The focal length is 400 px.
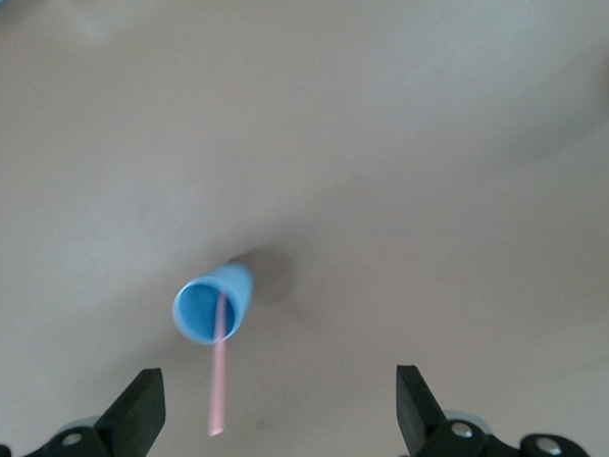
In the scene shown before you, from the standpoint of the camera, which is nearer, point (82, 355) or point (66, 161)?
point (66, 161)

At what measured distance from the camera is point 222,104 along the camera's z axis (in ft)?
1.659

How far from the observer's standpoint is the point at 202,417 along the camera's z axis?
0.607m

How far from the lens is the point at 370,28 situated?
469mm

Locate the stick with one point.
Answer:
[218, 382]

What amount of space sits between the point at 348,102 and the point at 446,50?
12.9 cm

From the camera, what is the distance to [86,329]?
0.595 m

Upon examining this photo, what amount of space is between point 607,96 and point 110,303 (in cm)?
70.5

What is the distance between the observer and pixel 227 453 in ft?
2.024

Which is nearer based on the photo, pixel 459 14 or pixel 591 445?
pixel 459 14

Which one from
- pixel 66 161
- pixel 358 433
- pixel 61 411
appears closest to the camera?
pixel 66 161

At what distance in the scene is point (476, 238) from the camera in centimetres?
50.7

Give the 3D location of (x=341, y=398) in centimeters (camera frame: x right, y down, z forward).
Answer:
(5.4, 25.0, 57.7)

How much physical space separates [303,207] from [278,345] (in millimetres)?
204

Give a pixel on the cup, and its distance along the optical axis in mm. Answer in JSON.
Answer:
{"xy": [212, 305], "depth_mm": 523}

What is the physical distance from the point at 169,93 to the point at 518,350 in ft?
1.897

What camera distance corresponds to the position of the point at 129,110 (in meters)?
0.519

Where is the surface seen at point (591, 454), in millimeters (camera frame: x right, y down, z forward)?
(408, 322, 553)

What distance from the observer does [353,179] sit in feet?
1.669
